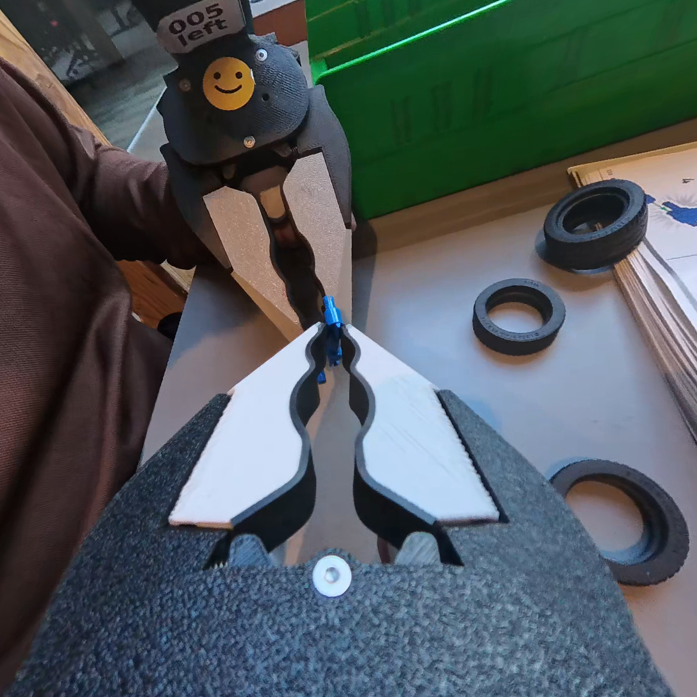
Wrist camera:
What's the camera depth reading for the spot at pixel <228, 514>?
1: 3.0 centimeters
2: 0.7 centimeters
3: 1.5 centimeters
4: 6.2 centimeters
4
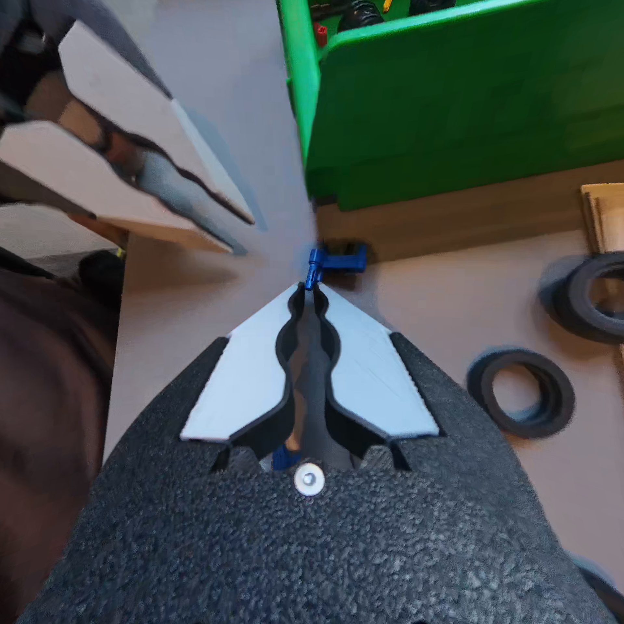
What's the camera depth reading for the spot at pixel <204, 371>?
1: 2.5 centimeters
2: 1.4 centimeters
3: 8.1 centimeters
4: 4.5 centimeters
3
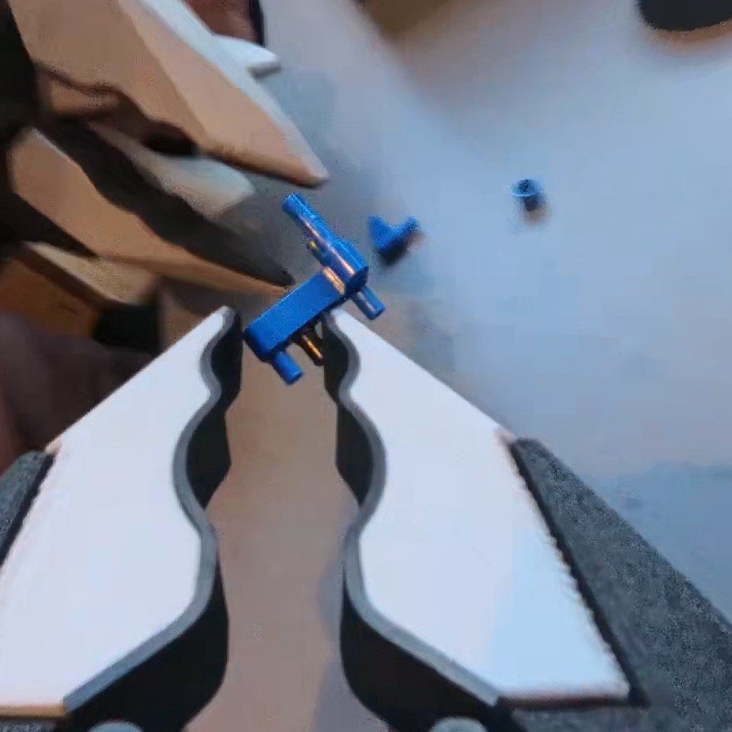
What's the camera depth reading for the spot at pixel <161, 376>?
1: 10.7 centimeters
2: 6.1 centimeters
1
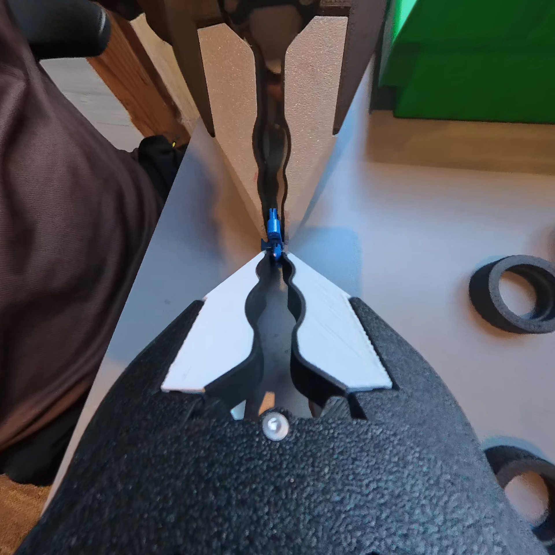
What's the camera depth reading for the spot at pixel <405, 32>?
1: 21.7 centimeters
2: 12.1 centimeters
2
